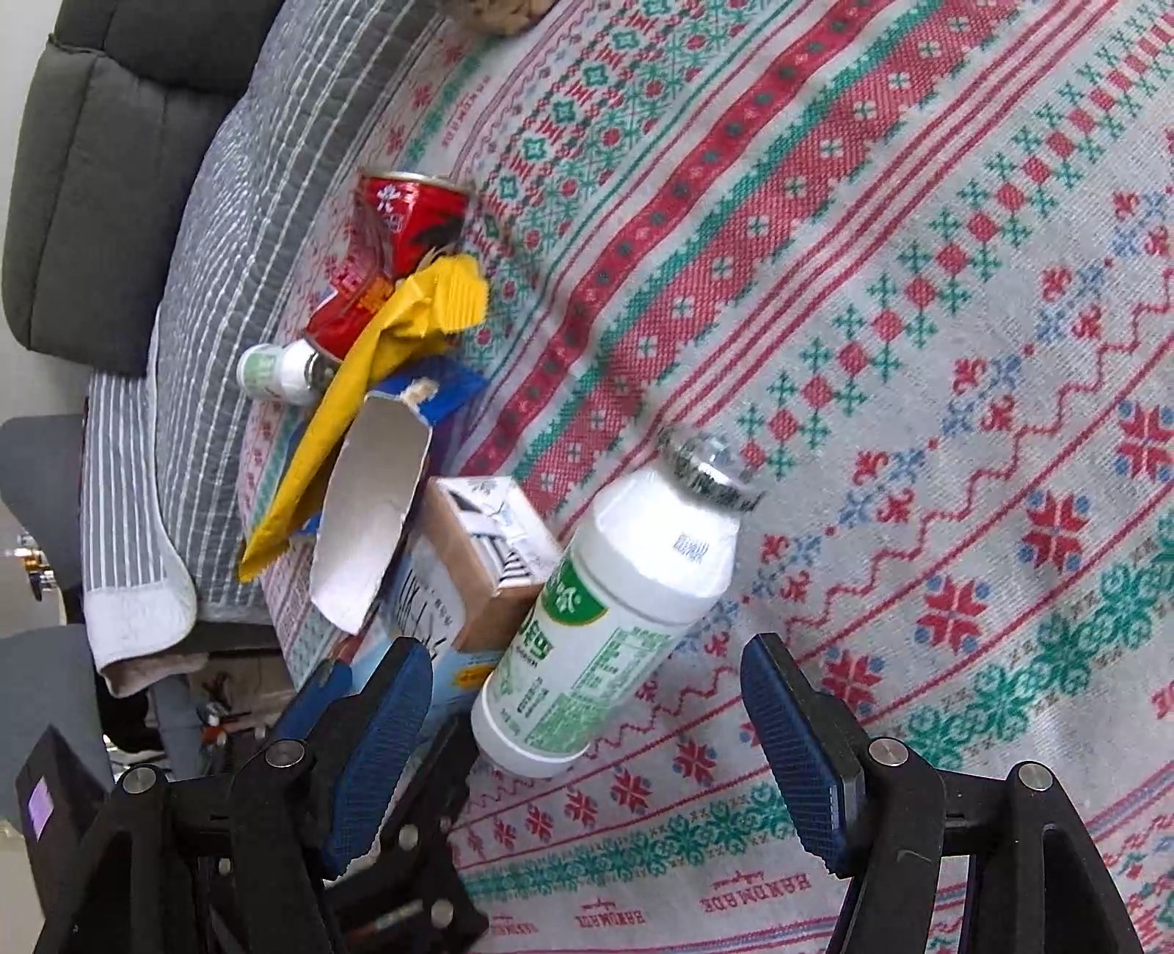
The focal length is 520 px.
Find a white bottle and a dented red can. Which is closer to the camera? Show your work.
White bottle: pixel (646, 564), depth: about 10.3 cm
Dented red can: pixel (409, 216), depth: about 16.6 cm
Comparison: 10.3 < 16.6
Closer: white bottle
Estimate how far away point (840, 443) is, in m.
0.109
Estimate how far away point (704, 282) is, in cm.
12.8
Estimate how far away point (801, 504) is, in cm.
11.6
